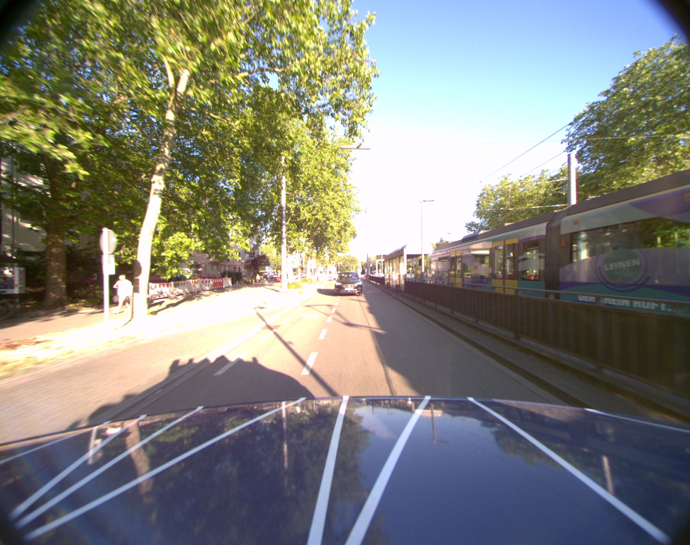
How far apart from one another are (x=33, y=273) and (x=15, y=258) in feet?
7.56

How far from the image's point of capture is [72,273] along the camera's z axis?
12020 millimetres

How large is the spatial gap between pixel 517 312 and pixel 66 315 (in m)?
16.0

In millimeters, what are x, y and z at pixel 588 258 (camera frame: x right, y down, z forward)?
(5744, -404, 5756)

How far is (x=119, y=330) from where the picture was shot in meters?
6.73

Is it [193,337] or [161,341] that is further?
[193,337]

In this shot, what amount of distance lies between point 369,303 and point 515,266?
663cm

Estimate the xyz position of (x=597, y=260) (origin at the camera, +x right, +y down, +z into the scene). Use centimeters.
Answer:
(569, -32, 548)

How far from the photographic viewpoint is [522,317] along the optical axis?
13.8 ft

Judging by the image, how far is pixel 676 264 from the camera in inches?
163

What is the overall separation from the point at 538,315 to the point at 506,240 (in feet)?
19.5

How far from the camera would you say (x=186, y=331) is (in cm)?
674

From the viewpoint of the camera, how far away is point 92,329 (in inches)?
290

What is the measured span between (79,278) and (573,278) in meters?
20.2

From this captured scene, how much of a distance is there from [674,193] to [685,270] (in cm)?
141

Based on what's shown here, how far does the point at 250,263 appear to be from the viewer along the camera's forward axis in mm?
42716

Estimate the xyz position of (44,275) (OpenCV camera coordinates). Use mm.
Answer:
(-14446, 7, 11578)

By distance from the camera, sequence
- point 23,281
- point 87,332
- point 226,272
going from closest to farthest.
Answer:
point 87,332 → point 23,281 → point 226,272

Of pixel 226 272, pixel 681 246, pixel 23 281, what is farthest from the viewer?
pixel 226 272

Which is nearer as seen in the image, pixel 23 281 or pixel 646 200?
pixel 646 200

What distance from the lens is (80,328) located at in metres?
7.96

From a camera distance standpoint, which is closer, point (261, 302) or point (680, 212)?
point (680, 212)

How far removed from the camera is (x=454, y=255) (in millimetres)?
13268
